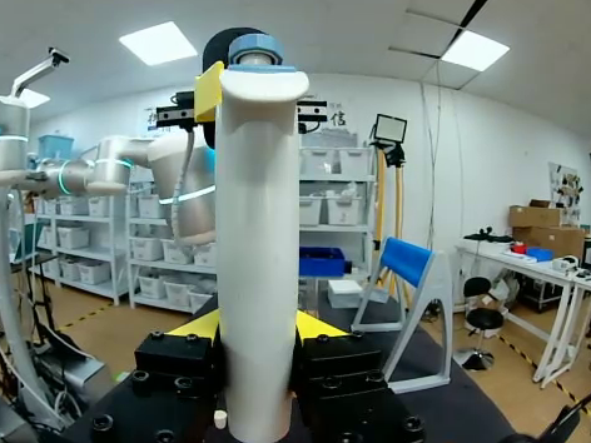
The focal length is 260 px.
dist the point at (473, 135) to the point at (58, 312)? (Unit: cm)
approx. 512.1cm
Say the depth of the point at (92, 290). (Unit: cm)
approx. 231.3cm
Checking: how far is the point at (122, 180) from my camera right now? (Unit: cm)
approx. 66.5cm
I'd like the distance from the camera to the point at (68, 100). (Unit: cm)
approx. 243.4cm
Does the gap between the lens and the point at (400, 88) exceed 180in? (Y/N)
N
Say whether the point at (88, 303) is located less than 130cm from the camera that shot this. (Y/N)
N
